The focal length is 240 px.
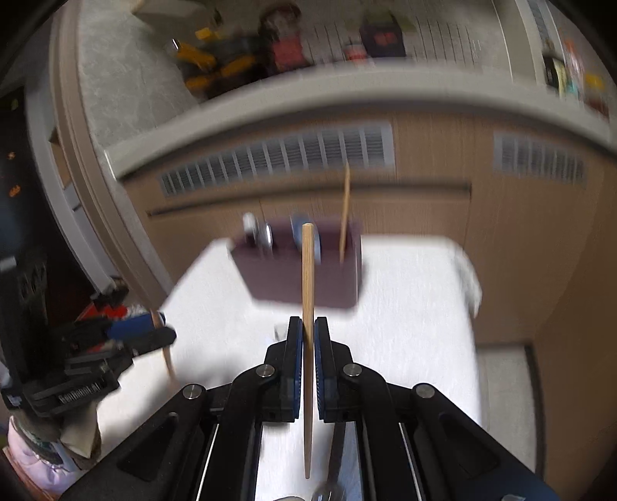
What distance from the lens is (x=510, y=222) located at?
351mm

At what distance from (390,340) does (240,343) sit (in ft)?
0.70

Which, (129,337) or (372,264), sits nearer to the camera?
(129,337)

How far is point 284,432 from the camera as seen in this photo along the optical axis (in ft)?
0.70

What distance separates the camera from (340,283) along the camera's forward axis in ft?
0.99

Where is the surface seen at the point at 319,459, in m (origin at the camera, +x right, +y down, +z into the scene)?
(0.013, 0.206, 0.183)

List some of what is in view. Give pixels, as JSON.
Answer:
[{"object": "bamboo chopstick", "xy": [307, 308]}]

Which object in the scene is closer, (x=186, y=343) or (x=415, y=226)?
(x=186, y=343)

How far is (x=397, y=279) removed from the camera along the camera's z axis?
371 millimetres

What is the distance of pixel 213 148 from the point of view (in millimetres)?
448

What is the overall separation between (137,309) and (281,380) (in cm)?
144.4

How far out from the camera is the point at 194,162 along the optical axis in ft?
1.57

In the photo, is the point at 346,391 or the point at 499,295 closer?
the point at 346,391

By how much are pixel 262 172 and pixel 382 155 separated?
240 millimetres

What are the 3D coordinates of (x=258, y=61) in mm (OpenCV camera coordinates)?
(-138, -569, 485)

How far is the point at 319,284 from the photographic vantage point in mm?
313

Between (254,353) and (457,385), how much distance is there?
271 millimetres

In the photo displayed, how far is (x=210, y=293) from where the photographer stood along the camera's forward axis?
43.2 centimetres
